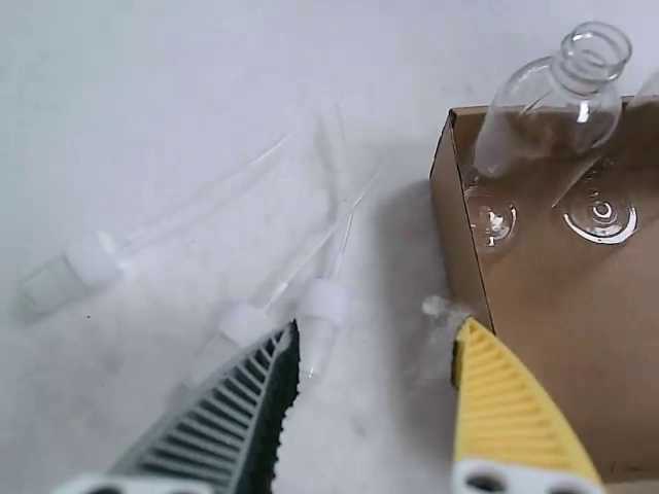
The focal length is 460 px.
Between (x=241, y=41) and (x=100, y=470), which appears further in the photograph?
(x=241, y=41)

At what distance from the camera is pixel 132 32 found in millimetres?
284

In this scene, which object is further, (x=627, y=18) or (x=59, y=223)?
(x=627, y=18)

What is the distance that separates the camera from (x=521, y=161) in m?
0.176

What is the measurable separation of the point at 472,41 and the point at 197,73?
0.164 metres

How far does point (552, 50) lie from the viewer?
27.7cm

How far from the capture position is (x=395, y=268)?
220mm

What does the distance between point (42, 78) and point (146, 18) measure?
0.236 feet

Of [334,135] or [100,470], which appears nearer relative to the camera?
[100,470]

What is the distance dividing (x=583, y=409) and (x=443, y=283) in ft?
0.249

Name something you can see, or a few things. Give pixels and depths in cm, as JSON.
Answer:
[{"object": "box wall", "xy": [462, 258], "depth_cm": 19.5}]

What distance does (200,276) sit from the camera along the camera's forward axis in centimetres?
21.8

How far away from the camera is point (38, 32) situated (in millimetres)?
284

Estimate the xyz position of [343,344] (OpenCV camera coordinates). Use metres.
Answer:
(0.006, 0.042, 0.205)

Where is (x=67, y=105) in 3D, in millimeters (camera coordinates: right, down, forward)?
(-146, -81, 260)

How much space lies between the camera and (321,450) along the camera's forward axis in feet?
0.615

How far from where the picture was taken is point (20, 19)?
0.289 metres

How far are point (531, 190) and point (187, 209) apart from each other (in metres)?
0.172
